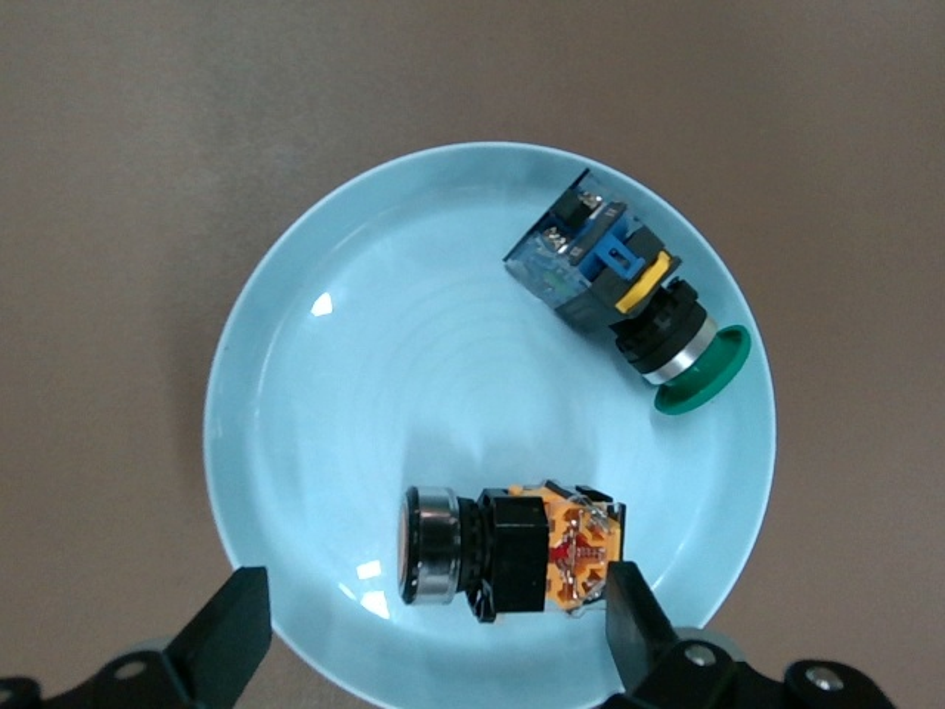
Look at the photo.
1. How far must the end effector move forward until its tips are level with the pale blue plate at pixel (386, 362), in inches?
~1.3 in
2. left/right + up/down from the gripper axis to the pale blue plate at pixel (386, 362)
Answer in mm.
left 20 mm, then up 59 mm
